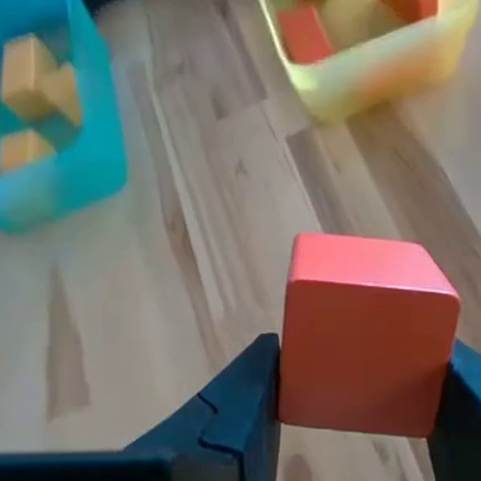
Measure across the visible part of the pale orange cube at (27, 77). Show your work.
Physical size ~ 7.3 cm
Opposite edges: (25, 119), (31, 35)
Size in the image = sqrt((31 - 25)**2 + (119 - 35)**2) = 84 px
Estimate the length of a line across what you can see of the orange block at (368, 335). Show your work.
Physical size ~ 3.0 cm
Opposite edges: (284, 327), (451, 344)
Size in the image = sqrt((451 - 284)**2 + (344 - 327)**2) = 168 px
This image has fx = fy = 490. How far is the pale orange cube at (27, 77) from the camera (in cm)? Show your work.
Distance = focal length * physical size / size in the image = 490 * 7.3 / 84 = 42.6 cm
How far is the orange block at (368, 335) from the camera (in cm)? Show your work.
Distance = focal length * physical size / size in the image = 490 * 3.0 / 168 = 8.8 cm
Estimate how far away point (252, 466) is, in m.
0.071
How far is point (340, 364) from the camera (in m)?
0.087
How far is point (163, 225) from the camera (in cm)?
34.8
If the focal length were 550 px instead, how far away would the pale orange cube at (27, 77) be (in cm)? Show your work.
Distance = focal length * physical size / size in the image = 550 * 7.3 / 84 = 47.8 cm
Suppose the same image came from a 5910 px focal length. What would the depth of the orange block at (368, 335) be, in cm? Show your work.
Distance = focal length * physical size / size in the image = 5910 * 3.0 / 168 = 105.5 cm
